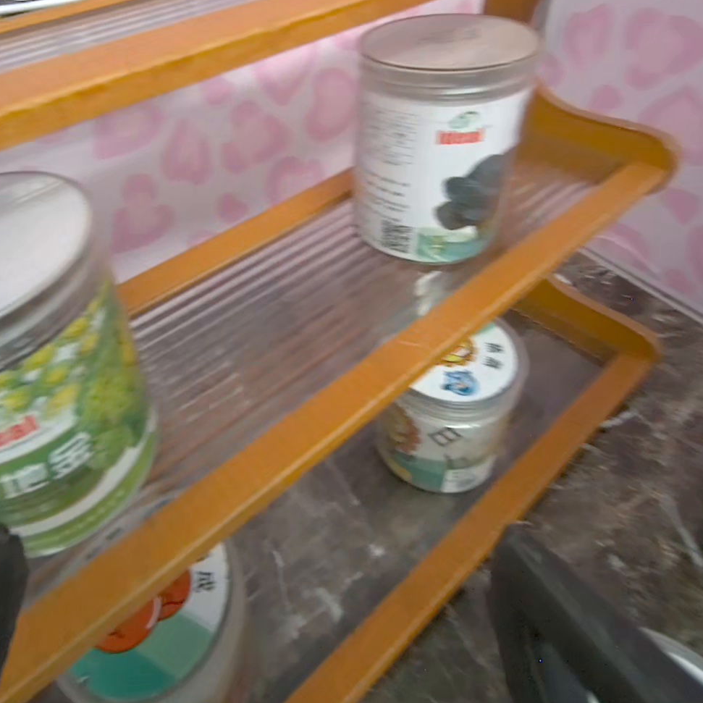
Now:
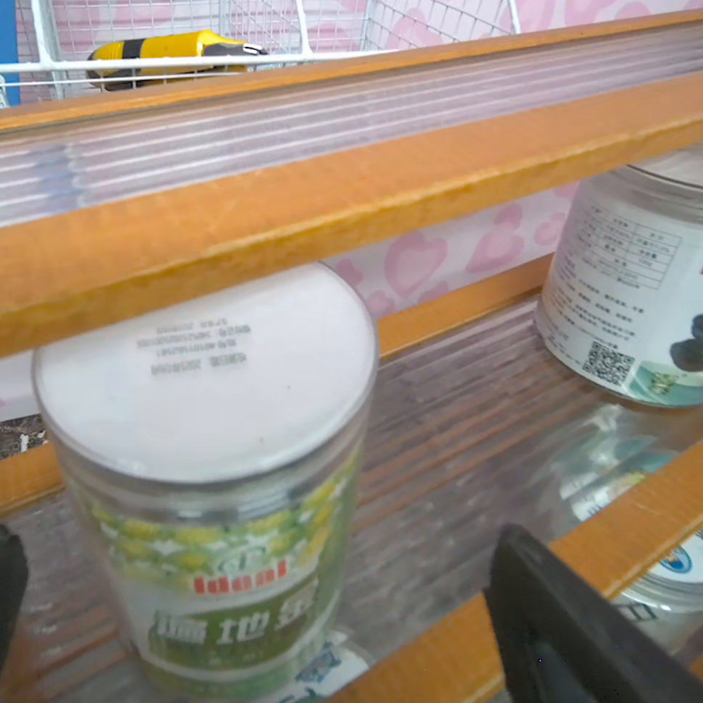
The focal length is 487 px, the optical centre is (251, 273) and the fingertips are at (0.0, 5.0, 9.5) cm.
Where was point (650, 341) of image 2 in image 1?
[419, 209]
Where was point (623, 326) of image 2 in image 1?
[398, 201]
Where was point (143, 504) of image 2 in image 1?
out of view
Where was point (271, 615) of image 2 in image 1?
[44, 466]
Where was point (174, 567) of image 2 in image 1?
out of view
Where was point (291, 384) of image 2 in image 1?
[5, 270]
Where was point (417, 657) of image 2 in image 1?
[206, 487]
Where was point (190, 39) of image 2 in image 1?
out of view
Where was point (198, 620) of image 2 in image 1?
out of view
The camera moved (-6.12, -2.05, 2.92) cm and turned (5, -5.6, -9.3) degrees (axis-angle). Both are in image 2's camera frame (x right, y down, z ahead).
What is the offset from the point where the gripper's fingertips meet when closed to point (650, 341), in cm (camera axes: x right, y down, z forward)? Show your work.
In image 1: (419, 209)
Lens distortion: small
With the camera's turn undone = (419, 209) rotated by (-5, 5.6, 9.3) degrees = (478, 283)
Shift in x = 478 - 650 = -172 px
Pixels from centre = 478 - 251 = 227 px
Depth = (focal length * move right - pixels from centre * move ahead) / shift = (487 * (-6.12) - 227 * 2.92) / (-172) = (-2980.44 - 662.84) / (-172) = -3643.28 / (-172) = 21.2 cm
Right of the camera ≈ 17.4 cm
Down from the camera ≈ 2.8 cm
Offset = (right, down, depth) - fingertips = (17.4, 2.8, 21.2) - (0.0, 5.0, 9.5) = (17.4, -2.2, 11.7) cm
Is that point where the fingertips would close? no
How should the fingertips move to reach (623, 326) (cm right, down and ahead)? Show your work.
In image 1: (398, 201)
Lens distortion: small
With the camera's turn undone = (398, 201) rotated by (-5, 5.6, 9.3) degrees = (457, 271)
Shift in x = 457 - 623 = -166 px
Pixels from centre = 457 - 251 = 206 px
Depth = (focal length * move right - pixels from centre * move ahead) / shift = (487 * (-6.12) - 206 * 2.92) / (-166) = (-2980.44 - 601.52) / (-166) = -3581.96 / (-166) = 21.6 cm
Right of the camera ≈ 16.6 cm
Down from the camera ≈ 2.2 cm
Offset = (right, down, depth) - fingertips = (16.6, 2.2, 21.6) - (0.0, 5.0, 9.5) = (16.6, -2.8, 12.1) cm
Is that point where the fingertips would close? no
